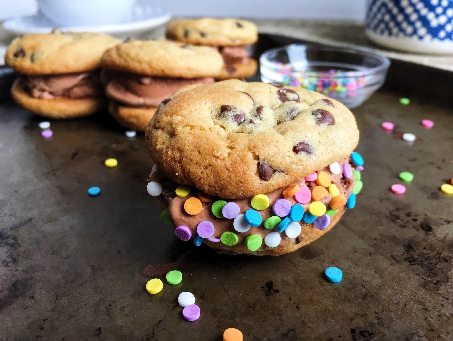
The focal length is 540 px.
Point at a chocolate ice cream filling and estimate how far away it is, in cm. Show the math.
Position in the image: (244, 204)
Endpoints: (168, 211), (351, 191)
Size in pixels = sqrt((351 - 168)^2 + (211 - 191)^2) = 184 px
Real size: about 6.6 cm
Distance = focal length * real size / size in pixels = 540 * 6.6 / 184 = 19.4 cm
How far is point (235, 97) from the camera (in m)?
0.207
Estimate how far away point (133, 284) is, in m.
0.202
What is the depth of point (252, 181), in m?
0.185
